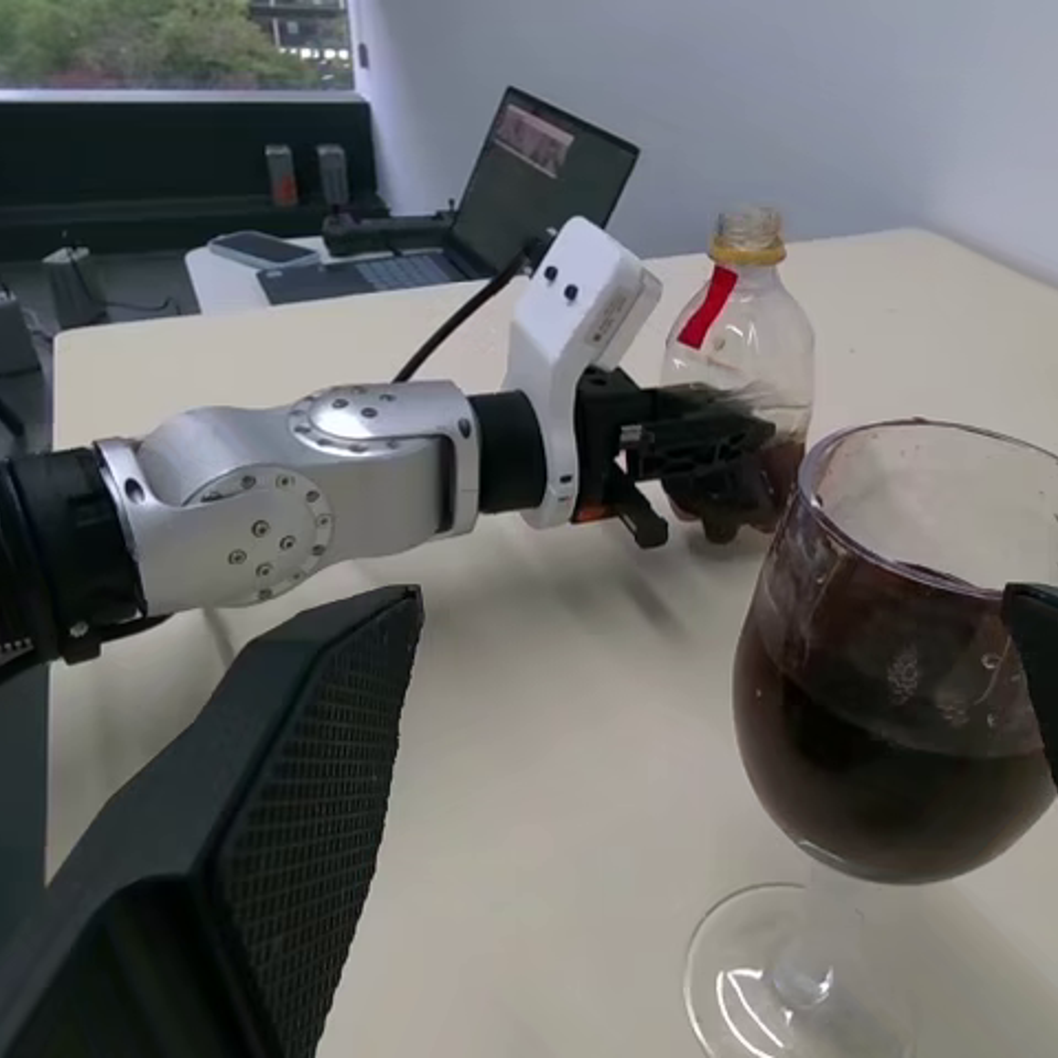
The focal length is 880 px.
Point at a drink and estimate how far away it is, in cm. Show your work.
Location: (891, 810)
Edges: (736, 713), (1015, 841)
Size in pixels = sqrt((1015 - 736)^2 + (841 - 713)^2) = 307 px
Real size ≈ 5.9 cm
Depth = focal length * real size / size in pixels = 880 * 5.9 / 307 = 16.9 cm
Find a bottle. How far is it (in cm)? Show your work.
Location: (739, 340)
Edges: (737, 210), (737, 532)
Size in pixels = 532 - 210 = 322 px
Real size ≈ 13.7 cm
Depth = focal length * real size / size in pixels = 880 * 13.7 / 322 = 37.4 cm
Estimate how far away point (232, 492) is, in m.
0.270
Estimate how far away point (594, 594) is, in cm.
37.4
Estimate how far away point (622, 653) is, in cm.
34.9
